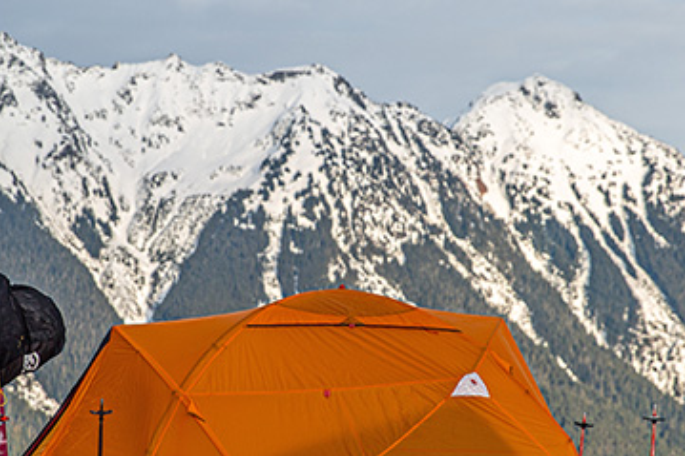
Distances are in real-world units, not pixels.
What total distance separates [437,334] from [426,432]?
150 centimetres

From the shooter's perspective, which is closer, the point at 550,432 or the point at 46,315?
the point at 46,315

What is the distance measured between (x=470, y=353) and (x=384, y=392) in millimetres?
1383

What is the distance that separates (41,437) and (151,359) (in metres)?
1.80

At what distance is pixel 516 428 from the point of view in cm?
1510

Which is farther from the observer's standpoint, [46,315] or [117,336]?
[117,336]

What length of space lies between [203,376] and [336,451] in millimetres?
1934

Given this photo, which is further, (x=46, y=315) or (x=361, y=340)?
(x=361, y=340)

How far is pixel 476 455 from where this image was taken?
1496cm

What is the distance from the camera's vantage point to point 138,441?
47.5ft

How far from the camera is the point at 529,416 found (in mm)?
15580

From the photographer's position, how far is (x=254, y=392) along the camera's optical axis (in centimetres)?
1466

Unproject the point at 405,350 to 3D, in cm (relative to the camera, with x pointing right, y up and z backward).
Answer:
(85, -165, -1556)

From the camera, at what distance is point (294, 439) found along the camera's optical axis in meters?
14.5

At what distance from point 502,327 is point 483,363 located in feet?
4.30

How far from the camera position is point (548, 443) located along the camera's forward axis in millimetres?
15426

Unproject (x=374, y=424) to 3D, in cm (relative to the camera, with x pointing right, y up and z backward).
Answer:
(42, -254, -1485)

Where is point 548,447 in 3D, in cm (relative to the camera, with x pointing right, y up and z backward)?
(276, -294, -1538)

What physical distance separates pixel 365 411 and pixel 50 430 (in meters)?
4.13

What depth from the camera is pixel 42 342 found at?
12.5 metres

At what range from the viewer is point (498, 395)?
15.4 m
